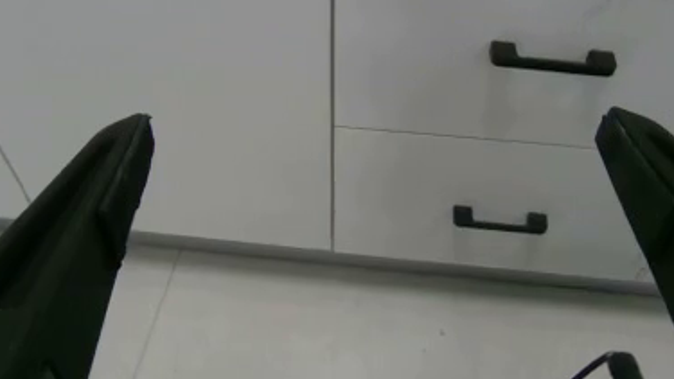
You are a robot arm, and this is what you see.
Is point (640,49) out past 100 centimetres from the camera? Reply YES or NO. NO.
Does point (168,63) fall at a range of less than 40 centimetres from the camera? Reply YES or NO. NO.
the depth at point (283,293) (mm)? Looks like 796 millimetres.
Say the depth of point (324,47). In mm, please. Somewhere near 504 millimetres.
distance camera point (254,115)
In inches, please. About 23 inches.
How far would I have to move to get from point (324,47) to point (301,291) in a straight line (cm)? That's roughly 40 centimetres.
